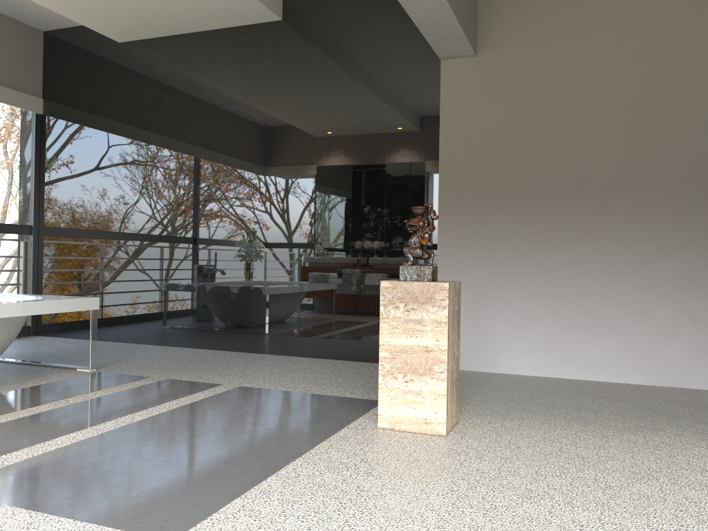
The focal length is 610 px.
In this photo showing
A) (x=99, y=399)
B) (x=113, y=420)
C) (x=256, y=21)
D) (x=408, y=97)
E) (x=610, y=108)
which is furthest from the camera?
(x=256, y=21)

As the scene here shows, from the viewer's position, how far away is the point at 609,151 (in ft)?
13.7

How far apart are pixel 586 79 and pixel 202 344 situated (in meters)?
3.71

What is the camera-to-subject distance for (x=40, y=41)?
19.7 ft

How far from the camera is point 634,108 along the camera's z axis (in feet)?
13.5

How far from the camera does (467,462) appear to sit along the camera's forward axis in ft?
7.94

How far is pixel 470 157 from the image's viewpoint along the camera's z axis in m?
4.52

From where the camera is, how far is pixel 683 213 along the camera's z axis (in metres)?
4.02

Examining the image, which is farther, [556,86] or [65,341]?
[65,341]

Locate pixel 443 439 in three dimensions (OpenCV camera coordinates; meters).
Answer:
(0.40, 0.80, 2.73)

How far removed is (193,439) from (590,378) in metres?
2.79

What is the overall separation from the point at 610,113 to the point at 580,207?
67cm

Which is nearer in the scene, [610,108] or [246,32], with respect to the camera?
[610,108]

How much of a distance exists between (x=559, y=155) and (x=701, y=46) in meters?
1.09

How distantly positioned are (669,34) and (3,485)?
444cm

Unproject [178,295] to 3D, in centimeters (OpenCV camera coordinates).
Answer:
(-155, 32, 543)

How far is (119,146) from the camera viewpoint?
5689 mm

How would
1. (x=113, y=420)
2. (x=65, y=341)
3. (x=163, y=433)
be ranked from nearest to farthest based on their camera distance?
(x=163, y=433) → (x=113, y=420) → (x=65, y=341)

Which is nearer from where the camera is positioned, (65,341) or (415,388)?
(415,388)

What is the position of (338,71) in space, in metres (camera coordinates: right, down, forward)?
(-0.12, -1.50, 4.91)

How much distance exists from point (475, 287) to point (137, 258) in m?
3.07

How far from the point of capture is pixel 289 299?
198 inches
